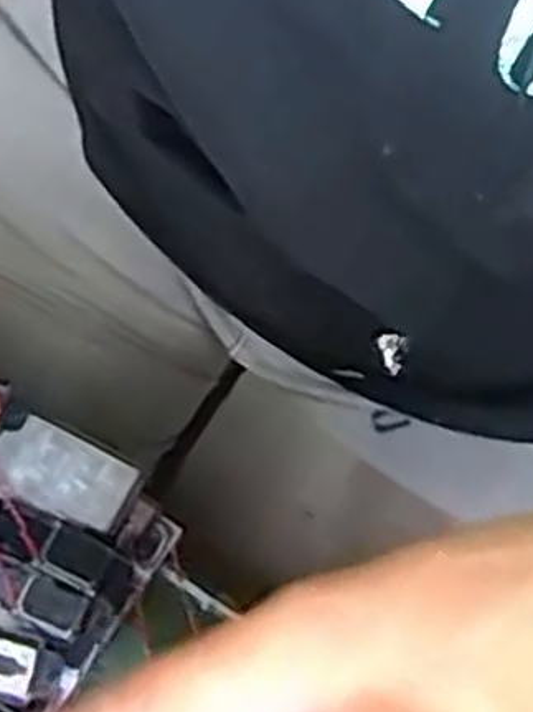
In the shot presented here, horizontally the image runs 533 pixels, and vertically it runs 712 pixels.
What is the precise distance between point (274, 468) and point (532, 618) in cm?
27.0

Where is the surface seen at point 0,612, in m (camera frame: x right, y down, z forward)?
(-0.066, 0.064, 0.275)

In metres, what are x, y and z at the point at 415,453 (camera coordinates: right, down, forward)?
(0.058, 0.038, 0.431)

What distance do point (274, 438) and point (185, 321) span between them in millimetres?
62

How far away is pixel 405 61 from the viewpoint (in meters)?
0.231

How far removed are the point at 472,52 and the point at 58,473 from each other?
0.477ft

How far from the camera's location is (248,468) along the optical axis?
466 millimetres

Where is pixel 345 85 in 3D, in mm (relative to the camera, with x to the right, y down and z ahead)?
(18, -60, 245)

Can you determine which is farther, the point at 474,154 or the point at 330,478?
the point at 330,478

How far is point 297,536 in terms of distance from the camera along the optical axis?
1.454ft

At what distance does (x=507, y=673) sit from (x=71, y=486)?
0.134 metres

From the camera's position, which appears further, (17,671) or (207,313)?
(207,313)

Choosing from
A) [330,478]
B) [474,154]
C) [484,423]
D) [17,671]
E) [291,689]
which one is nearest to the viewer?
[291,689]

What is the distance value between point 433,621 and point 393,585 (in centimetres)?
1.2

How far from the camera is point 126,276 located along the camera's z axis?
44.0 centimetres

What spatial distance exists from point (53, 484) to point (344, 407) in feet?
0.611

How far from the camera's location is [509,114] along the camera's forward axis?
22.4 cm

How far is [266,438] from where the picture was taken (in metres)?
0.465

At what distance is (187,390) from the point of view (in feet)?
1.556

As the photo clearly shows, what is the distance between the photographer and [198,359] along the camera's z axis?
463 mm

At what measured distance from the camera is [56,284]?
431 millimetres

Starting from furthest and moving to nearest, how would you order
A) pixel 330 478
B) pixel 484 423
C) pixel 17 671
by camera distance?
1. pixel 330 478
2. pixel 484 423
3. pixel 17 671
